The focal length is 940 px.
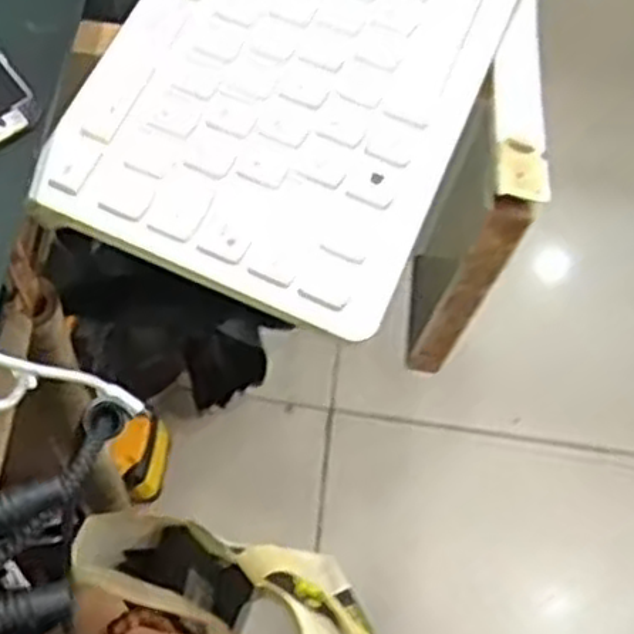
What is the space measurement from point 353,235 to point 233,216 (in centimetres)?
4.2

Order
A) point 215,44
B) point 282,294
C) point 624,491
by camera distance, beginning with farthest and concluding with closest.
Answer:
point 624,491 > point 215,44 > point 282,294

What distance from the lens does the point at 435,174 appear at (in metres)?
0.344

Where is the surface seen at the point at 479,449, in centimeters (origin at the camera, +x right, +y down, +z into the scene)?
(19.0, 15.6, 116.6)

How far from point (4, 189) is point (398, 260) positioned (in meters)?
0.136

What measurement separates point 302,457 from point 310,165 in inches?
31.85

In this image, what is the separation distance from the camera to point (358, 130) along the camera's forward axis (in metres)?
0.350

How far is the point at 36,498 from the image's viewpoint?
0.772 ft

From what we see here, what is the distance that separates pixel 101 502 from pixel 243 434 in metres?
0.248

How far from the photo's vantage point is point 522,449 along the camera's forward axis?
116.2cm

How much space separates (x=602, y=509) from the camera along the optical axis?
1.186 meters

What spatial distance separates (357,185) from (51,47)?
122mm

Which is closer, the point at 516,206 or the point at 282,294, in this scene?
the point at 282,294

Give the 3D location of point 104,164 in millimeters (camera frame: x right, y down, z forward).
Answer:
(-76, -55, 328)

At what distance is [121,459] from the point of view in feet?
3.005

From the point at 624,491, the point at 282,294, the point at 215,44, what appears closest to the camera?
the point at 282,294

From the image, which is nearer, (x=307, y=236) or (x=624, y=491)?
(x=307, y=236)

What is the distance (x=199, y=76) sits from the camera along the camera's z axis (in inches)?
13.64

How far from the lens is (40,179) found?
32.2cm

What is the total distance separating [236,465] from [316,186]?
2.574ft

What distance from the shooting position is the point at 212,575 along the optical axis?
0.908 meters

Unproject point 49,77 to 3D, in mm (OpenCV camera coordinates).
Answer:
(-95, -85, 322)

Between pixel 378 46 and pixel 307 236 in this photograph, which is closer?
pixel 307 236
